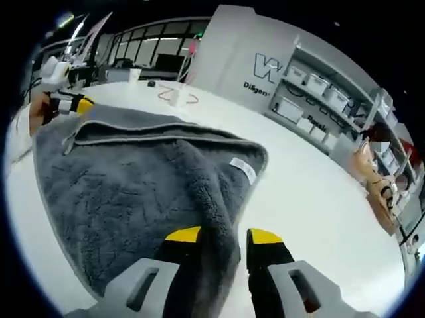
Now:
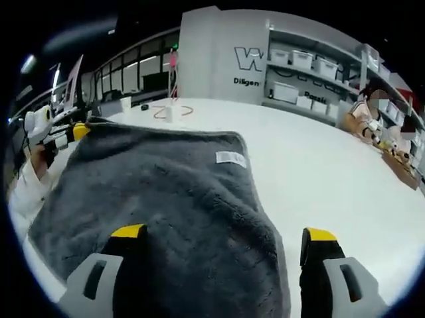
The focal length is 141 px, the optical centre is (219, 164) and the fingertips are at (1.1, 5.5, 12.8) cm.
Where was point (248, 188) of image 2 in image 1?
[239, 201]
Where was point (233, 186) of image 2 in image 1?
[226, 190]
